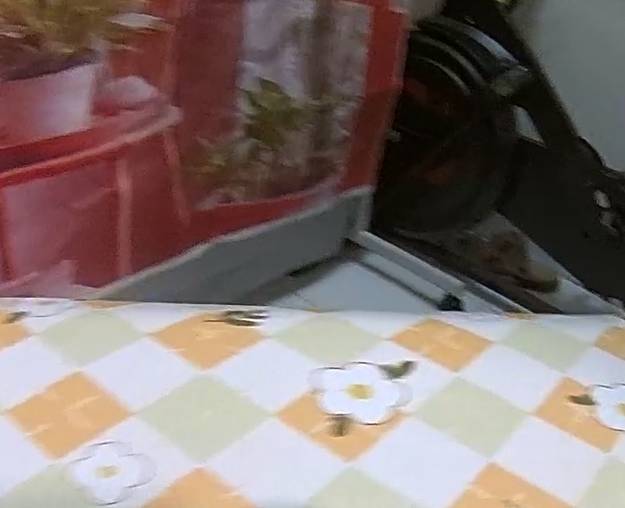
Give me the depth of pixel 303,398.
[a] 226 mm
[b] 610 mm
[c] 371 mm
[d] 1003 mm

[c]

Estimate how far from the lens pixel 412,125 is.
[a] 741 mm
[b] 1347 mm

[b]

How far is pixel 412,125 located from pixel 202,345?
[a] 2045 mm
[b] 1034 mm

[b]

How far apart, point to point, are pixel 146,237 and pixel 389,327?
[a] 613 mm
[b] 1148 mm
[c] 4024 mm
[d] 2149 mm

[a]

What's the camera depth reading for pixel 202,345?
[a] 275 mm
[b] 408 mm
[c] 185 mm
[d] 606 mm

[b]

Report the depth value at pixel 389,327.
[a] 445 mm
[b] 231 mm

[a]

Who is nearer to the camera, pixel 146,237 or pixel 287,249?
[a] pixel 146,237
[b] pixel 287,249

[a]

